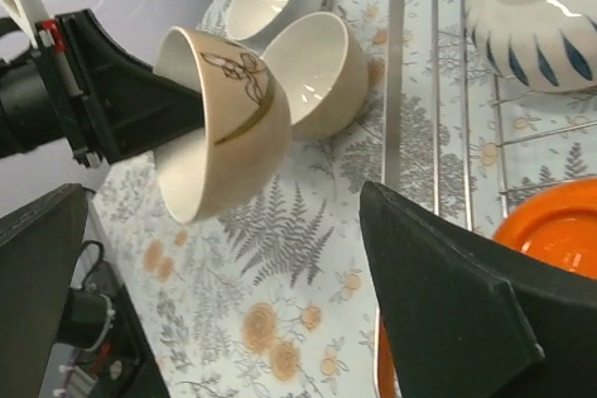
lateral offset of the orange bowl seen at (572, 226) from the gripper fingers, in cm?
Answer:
13.9 centimetres right
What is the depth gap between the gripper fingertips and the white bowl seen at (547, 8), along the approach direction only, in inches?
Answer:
around 5.0 inches
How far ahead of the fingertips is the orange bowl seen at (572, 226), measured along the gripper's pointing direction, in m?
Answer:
around 0.015 metres
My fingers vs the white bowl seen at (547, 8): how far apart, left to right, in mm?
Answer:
163 millimetres right
